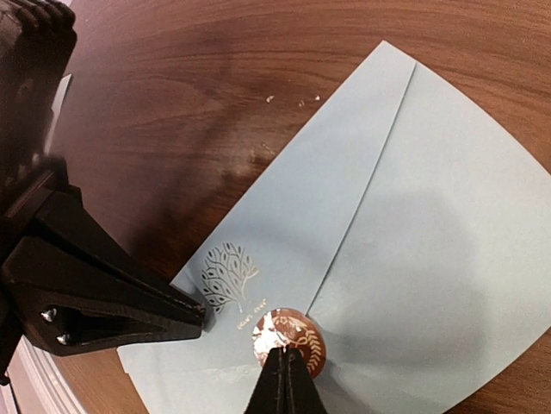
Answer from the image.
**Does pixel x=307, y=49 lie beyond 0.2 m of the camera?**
No

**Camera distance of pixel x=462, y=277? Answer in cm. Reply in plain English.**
The camera is separated from pixel x=462, y=277 by 7.6 cm.

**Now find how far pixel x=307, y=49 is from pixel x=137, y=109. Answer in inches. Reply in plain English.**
The estimated distance from pixel x=307, y=49 to pixel x=137, y=109 is 4.7 in.

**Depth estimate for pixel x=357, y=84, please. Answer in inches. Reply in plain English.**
Pixel x=357, y=84 appears at a camera distance of 3.9 in.

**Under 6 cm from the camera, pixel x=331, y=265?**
No

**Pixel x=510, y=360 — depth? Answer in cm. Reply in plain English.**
Pixel x=510, y=360 appears at a camera distance of 6.3 cm.

